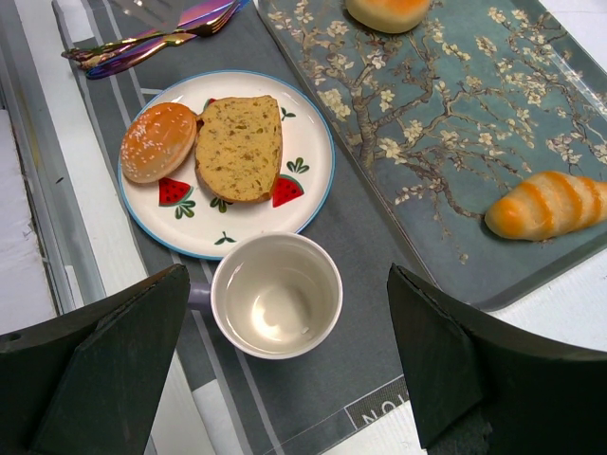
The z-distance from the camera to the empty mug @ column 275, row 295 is 32.6 centimeters.
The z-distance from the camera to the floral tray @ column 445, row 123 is 39.6 centimeters.
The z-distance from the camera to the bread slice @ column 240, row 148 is 34.6 centimeters.
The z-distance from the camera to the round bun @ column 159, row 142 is 33.5 centimeters.
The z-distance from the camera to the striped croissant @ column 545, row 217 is 33.0 centimeters.
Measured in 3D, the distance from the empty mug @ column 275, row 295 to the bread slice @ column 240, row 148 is 13.9 centimeters.
